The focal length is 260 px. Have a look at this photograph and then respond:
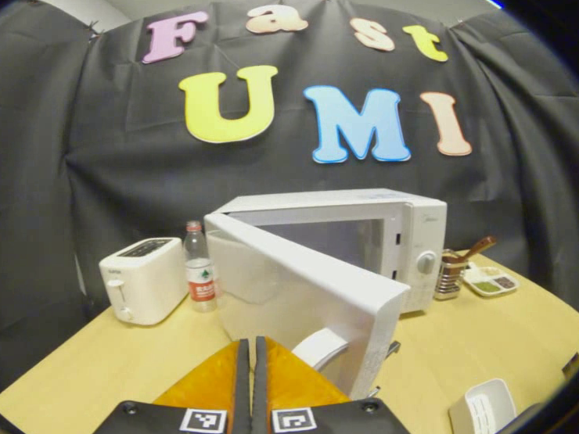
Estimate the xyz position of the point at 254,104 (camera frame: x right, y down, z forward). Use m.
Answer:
(-0.103, -0.427, 0.751)

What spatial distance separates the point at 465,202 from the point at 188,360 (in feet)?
3.427

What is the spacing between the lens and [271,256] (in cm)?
20.3

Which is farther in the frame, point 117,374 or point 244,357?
point 117,374

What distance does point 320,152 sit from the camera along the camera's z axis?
2.584 feet

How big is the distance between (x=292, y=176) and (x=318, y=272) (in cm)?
65.5

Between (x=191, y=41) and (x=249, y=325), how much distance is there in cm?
111.8

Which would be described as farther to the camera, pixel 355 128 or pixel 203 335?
pixel 355 128

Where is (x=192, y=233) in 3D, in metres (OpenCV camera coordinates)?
(-0.219, 0.042, 0.534)

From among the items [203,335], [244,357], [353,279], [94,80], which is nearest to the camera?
[244,357]

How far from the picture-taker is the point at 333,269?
0.160 meters

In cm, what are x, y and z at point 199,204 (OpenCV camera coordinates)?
(-28.3, -4.7, 75.7)

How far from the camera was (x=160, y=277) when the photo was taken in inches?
19.33

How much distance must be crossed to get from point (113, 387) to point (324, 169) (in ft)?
2.742

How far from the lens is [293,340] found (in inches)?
7.24

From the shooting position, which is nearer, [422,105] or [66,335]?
[66,335]

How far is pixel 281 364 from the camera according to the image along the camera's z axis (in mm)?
110

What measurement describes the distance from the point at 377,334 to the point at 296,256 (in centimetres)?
9.3

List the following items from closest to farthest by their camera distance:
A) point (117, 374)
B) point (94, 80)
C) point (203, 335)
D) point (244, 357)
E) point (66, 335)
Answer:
point (244, 357)
point (117, 374)
point (203, 335)
point (66, 335)
point (94, 80)

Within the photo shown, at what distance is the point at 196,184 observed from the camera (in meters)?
0.751

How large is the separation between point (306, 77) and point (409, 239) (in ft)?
2.351

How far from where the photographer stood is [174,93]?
72.1 cm

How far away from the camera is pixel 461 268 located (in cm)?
48.6
